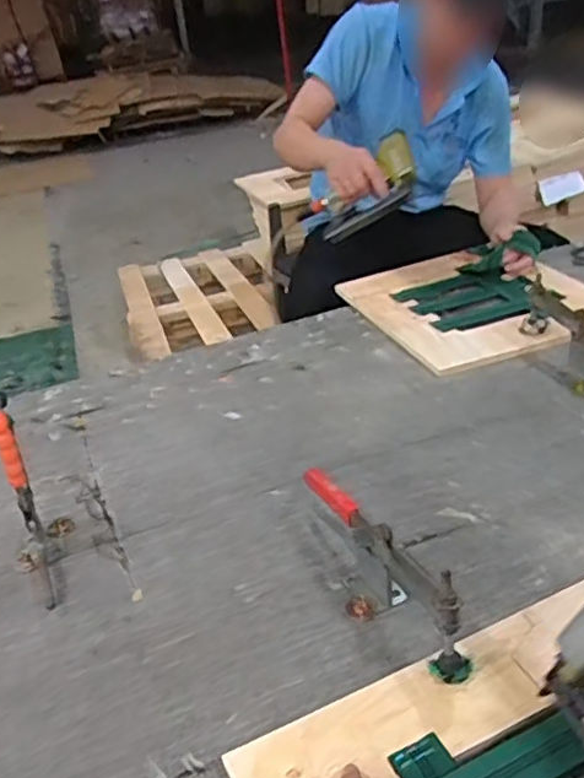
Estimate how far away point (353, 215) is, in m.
1.286
